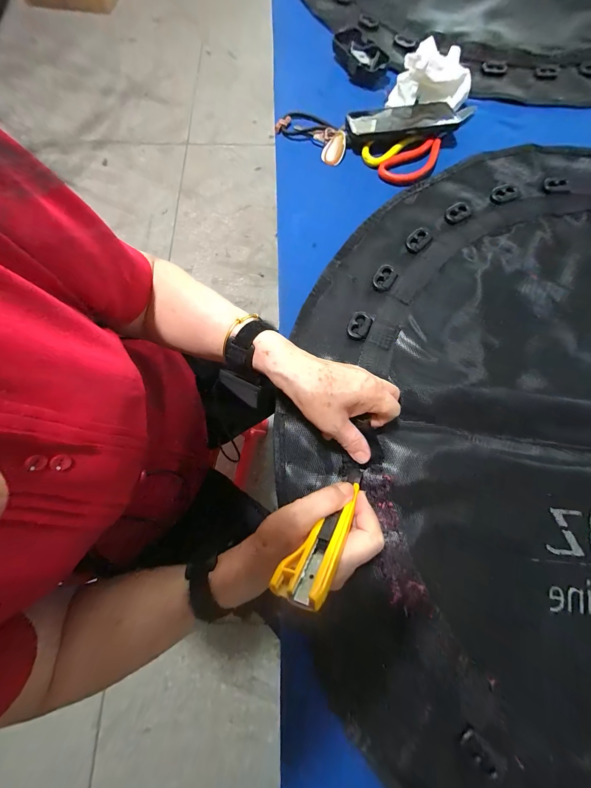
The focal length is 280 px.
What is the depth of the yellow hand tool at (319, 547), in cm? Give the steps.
Edge pixels: (353, 472), (295, 606)
Real span across the view ≈ 13.0 cm
Span in the image = √((353 - 295)² + (606 - 472)²) = 146 px
Depth = focal length × real span / span in the image = 280 × 13.0 / 146 = 24.9 cm
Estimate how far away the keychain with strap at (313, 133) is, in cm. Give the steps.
Edge pixels: (280, 117), (344, 156)
Real span across the view ≈ 12.0 cm
Span in the image = √((344 - 280)² + (156 - 117)²) = 75 px
Depth = focal length × real span / span in the image = 280 × 12.0 / 75 = 44.8 cm
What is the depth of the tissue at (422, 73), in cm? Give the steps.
Edge pixels: (389, 94), (469, 94)
Real span across the view ≈ 12.6 cm
Span in the image = 469 - 389 = 80 px
Depth = focal length × real span / span in the image = 280 × 12.6 / 80 = 44.1 cm
